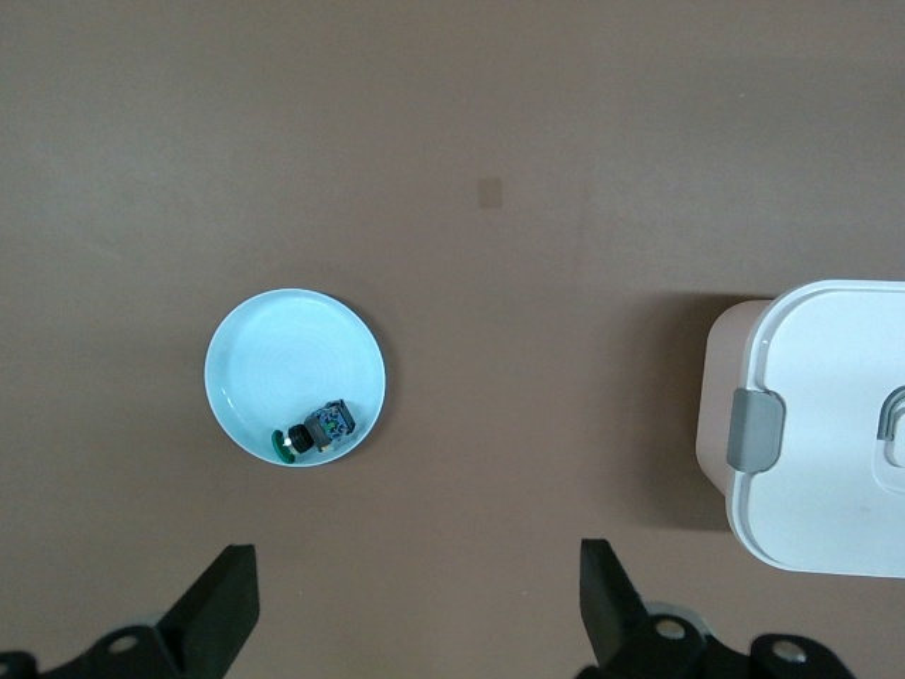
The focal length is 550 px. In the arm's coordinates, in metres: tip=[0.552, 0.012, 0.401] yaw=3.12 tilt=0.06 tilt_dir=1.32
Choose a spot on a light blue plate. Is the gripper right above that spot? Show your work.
Light blue plate: at (290, 352)
Where the gripper would land: (452, 347)
Error right in the picture ≈ -0.169 m
Error up in the picture ≈ -0.002 m
Picture right, in the arm's axes = (cos(yaw), sin(yaw)) = (cos(3.12), sin(3.12)) = (-1.000, 0.022)
Picture up, in the arm's axes = (-sin(yaw), cos(yaw)) = (-0.022, -1.000)
Move = error right × picture right + error up × picture up = -0.169 × (-1.000, 0.022) + (-0.002) × (-0.022, -1.000) = (0.169, -0.002) m
Goal = tip + move = (0.552, 0.012) + (0.169, -0.002) = (0.721, 0.010) m
Distance to move = √(0.169² + (-0.002)²) = 0.169 m
Lined up (within 0.02 m)? 0.169 ≥ 0.02, so no
